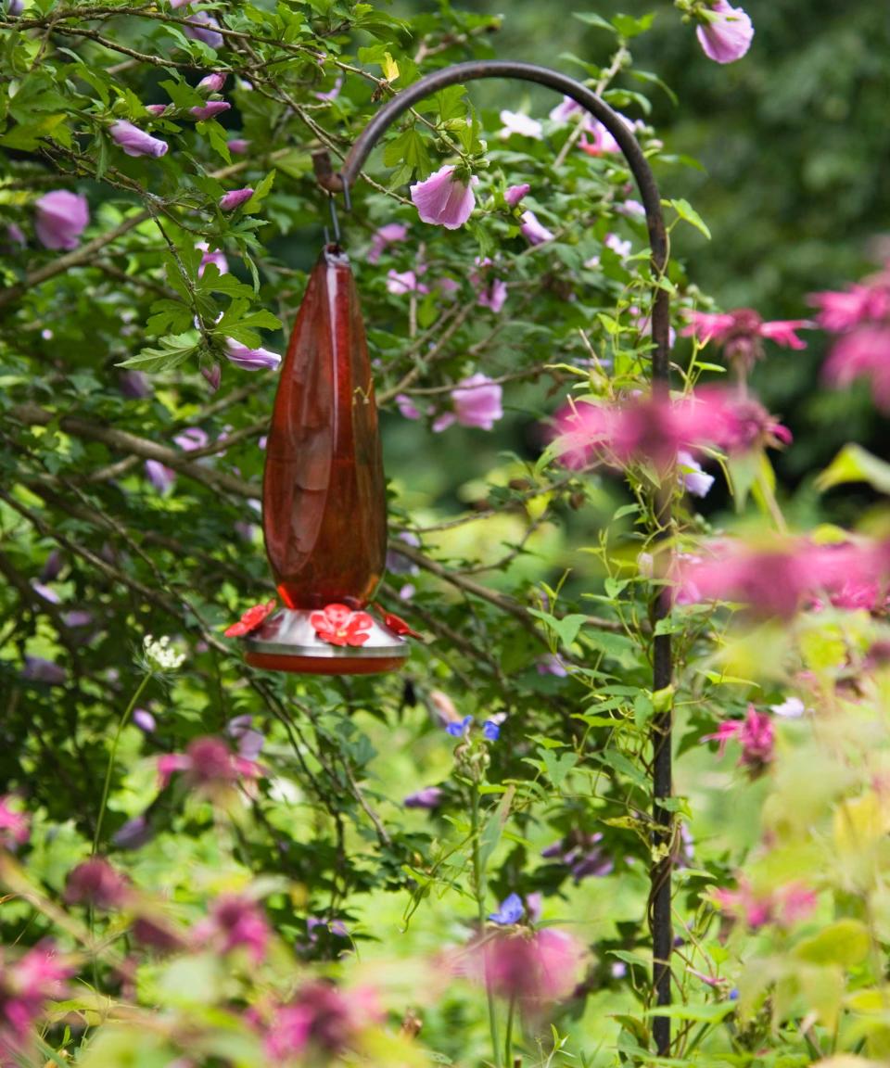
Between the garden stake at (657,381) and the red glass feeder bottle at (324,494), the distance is 1.5 ft.
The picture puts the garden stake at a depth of 6.0 ft.
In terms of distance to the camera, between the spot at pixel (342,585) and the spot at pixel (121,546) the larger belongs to the spot at pixel (121,546).
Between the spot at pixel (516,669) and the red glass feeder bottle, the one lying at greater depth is the spot at pixel (516,669).
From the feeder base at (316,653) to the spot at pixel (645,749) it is 1.6 ft.
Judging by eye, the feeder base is 4.8 ft from the camera.
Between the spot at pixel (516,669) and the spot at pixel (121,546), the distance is 1.6 ft.
